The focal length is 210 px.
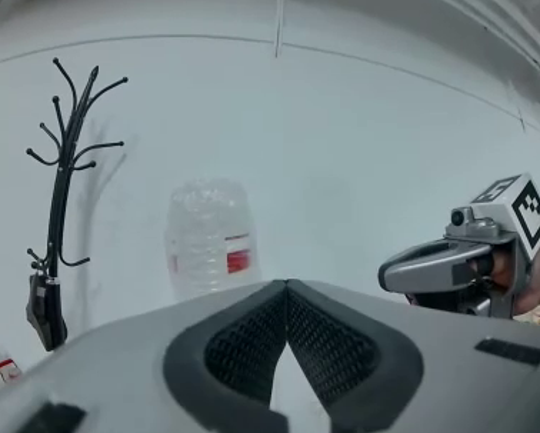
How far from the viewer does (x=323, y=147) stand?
0.920 m

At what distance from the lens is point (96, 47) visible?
2.638ft

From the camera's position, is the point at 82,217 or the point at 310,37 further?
the point at 310,37

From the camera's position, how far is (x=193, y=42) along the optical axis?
86.6 centimetres

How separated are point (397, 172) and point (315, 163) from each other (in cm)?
44.3

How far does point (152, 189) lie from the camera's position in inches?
33.02

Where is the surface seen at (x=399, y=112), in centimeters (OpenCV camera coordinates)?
(71.5, -55.2, 97.4)

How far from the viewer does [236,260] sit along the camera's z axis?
0.633 m

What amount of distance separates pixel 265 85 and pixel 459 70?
1.554 m

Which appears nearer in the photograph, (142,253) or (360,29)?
(142,253)

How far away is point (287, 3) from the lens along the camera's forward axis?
3.035 ft

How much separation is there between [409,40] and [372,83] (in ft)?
2.032

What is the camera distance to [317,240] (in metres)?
0.901

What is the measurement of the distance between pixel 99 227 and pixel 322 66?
132.2 centimetres

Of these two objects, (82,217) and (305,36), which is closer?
(82,217)

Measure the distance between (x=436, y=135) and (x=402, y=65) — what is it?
49.7 cm

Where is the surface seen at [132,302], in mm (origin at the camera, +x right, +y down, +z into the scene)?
(-566, 373, 819)

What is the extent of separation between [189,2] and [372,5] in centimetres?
127.8

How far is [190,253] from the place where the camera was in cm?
59.6

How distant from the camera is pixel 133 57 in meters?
0.832

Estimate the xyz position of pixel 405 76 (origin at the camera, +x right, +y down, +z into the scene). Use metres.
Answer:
(0.830, -0.827, 0.993)
